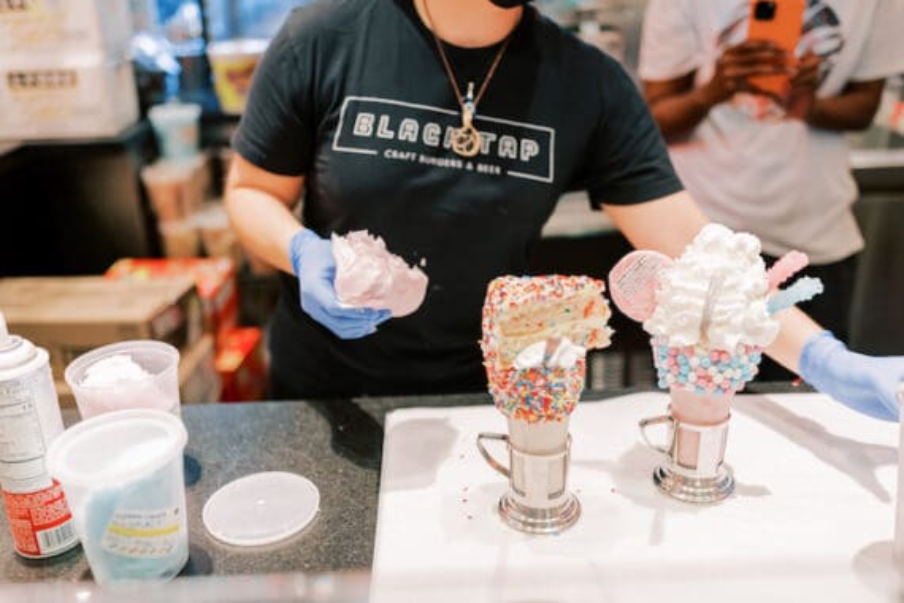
[request] More than 0.3 feet wide: is that true of the scoop of whipped cream at x=716, y=294?
Options: No | Yes
[reply] Yes
[request] What would a ruler say the stainless steel cup at x=535, y=476 is, lengthwise?
Options: 0.1 feet | 0.2 feet | 0.7 feet | 0.4 feet
[reply] 0.4 feet
[request] Tell me the distance from the viewpoint to the plastic lid at x=260, y=508.
Options: 13.1 feet | 4.8 feet | 7.9 feet
[reply] 4.8 feet
[request] How long is it, the plastic lid at x=260, y=508?
Options: 0.2 feet | 0.4 feet | 0.1 feet
[reply] 0.4 feet
[request] From the camera, how far is the stainless steel cup at x=535, y=476?
Options: 7.2 feet | 4.5 feet | 11.4 feet
[reply] 4.5 feet
